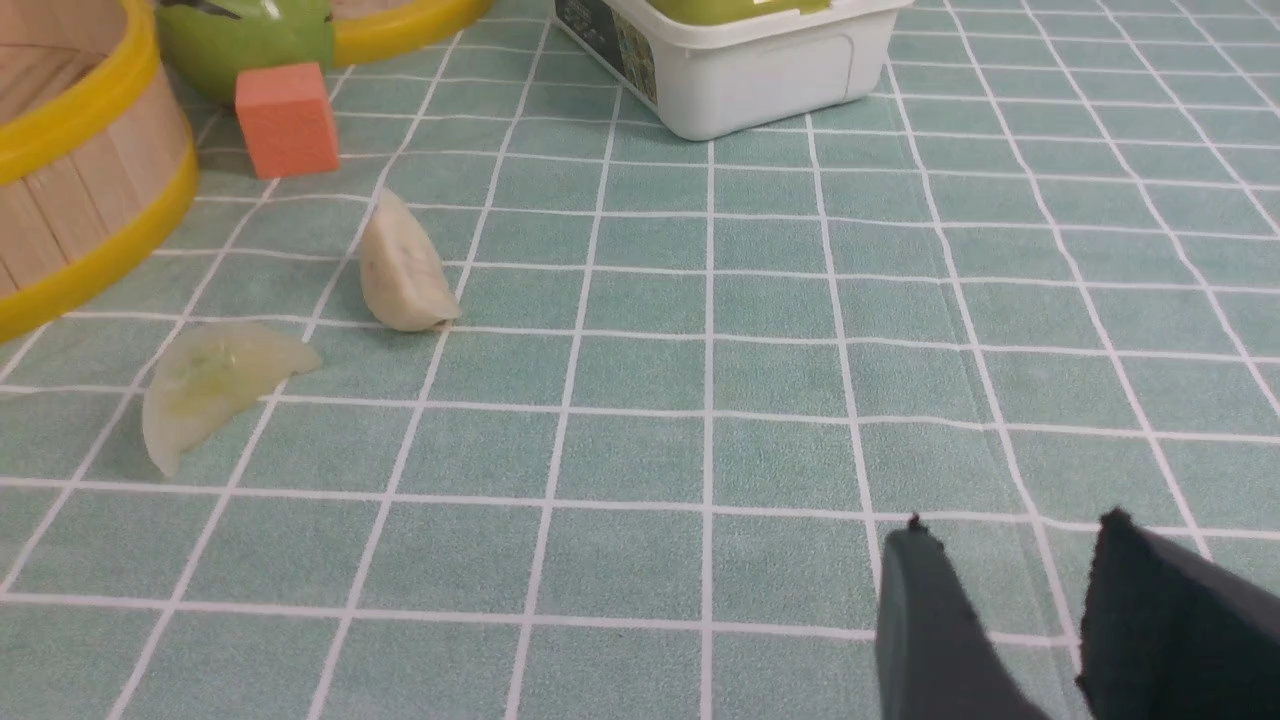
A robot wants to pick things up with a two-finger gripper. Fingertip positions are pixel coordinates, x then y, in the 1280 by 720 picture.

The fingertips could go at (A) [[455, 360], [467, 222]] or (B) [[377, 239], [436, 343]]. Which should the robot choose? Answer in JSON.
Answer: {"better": "B", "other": "slips"}

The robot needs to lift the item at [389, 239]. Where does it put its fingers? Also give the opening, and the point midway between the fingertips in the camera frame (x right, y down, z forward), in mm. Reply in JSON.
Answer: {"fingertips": [[315, 296], [480, 256]], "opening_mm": 62, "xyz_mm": [-97, -38, 340]}

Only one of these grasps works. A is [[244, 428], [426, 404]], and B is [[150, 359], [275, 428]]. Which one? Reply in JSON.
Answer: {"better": "B", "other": "misses"}

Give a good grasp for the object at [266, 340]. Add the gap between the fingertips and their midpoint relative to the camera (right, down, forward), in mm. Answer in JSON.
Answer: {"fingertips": [[138, 402], [318, 383]], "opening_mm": 56, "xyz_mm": [-140, 5, 297]}

